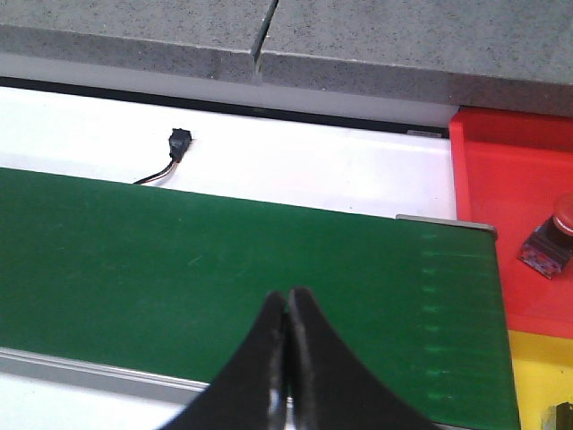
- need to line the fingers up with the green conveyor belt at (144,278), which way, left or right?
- left
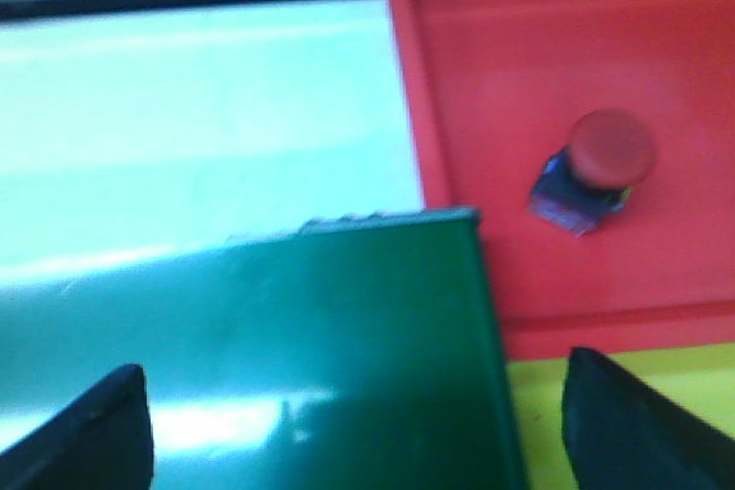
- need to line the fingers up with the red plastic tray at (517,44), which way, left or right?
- right
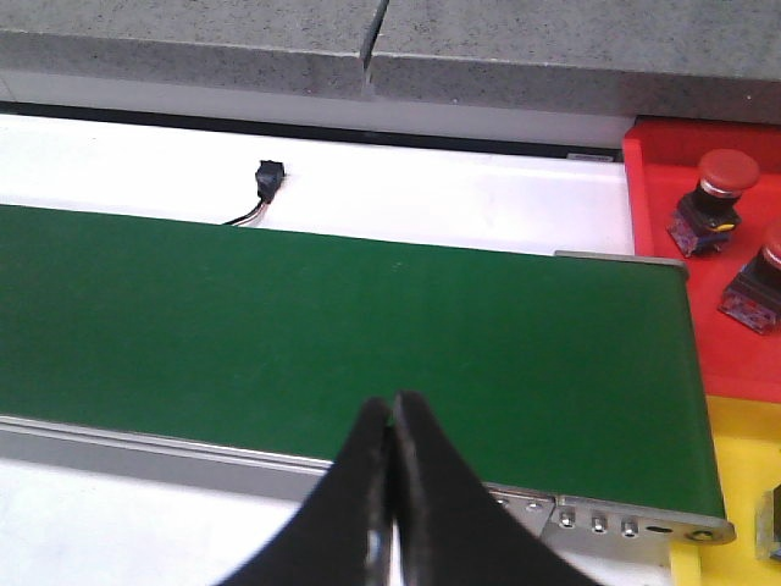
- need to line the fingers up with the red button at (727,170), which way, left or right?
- right
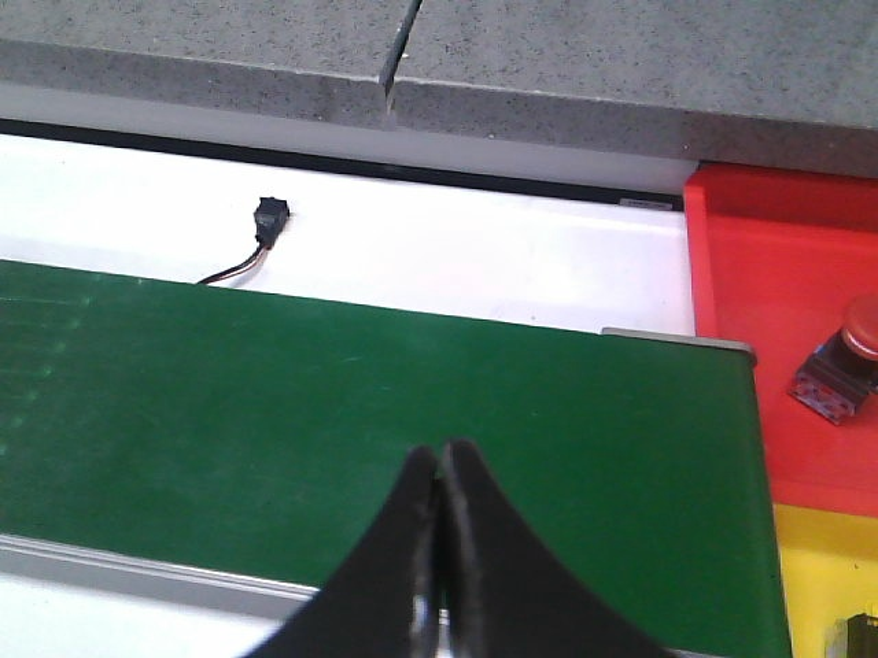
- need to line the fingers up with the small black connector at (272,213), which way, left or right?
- left
